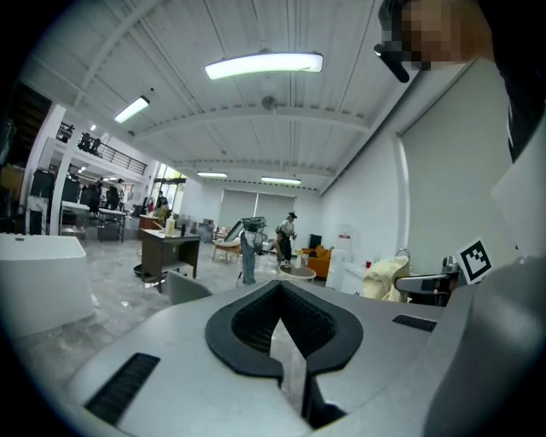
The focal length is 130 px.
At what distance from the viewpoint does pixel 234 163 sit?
3.70 metres

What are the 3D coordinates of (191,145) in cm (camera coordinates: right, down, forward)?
(-231.4, -195.1, 284.3)

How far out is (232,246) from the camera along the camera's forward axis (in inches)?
133.41

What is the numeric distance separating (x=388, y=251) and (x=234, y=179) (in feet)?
16.24

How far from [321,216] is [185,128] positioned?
4872 mm

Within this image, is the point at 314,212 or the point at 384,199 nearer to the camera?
the point at 384,199

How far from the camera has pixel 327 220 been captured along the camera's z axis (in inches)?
160.28

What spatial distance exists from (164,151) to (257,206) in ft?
12.20

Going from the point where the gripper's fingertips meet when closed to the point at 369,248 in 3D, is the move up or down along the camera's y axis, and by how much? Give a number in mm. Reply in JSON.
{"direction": "down", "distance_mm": 409}

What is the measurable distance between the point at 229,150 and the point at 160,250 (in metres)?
2.88

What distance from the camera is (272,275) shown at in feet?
9.05

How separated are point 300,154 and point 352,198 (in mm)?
1593

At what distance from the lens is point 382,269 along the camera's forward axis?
226mm

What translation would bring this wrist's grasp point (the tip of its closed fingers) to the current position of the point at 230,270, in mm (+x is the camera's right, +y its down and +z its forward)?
(-1035, 1106, 2534)

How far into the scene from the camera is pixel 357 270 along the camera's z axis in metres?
1.07

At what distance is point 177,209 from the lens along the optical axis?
4.55 meters

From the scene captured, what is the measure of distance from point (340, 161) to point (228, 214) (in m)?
4.11

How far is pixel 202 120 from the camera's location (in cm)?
176.1

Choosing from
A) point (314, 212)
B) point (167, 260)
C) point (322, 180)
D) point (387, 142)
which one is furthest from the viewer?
point (314, 212)

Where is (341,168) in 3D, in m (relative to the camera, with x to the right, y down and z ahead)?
(1.569, -1.202, 2.856)

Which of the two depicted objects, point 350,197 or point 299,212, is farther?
point 299,212

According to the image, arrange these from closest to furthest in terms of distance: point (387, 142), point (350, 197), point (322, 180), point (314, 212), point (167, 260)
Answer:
point (387, 142) < point (167, 260) < point (350, 197) < point (322, 180) < point (314, 212)

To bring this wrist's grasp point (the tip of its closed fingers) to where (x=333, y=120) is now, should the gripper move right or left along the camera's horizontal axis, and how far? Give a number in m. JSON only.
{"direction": "right", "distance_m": 0.812}

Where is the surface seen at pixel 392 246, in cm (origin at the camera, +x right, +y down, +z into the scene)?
(134.8, 33.7, 120.7)

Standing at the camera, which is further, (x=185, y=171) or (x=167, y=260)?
(x=185, y=171)

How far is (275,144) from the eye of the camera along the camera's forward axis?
2.69 metres

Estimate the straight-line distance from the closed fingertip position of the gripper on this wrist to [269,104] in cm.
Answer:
186.0
